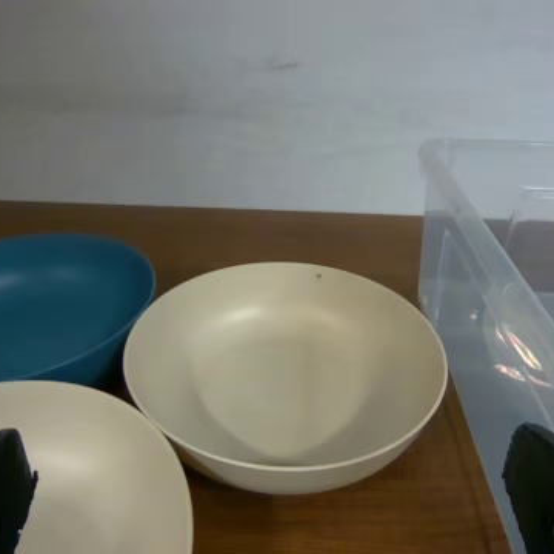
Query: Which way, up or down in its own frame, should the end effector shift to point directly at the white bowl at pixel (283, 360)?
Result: Move down.
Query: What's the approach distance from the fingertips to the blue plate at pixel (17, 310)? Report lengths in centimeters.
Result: Looks like 29.9 cm.
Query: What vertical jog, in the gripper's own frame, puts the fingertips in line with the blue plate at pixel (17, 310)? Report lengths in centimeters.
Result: Move 14.0 cm down.
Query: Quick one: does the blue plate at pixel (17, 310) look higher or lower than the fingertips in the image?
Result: The blue plate at pixel (17, 310) is higher in the image.
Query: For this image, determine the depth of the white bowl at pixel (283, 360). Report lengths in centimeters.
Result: Maybe 37.2 cm.
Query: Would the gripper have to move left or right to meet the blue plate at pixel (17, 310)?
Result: Left, as far as I can tell.
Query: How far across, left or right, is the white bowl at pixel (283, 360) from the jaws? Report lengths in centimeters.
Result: That's 0.7 cm to the right.
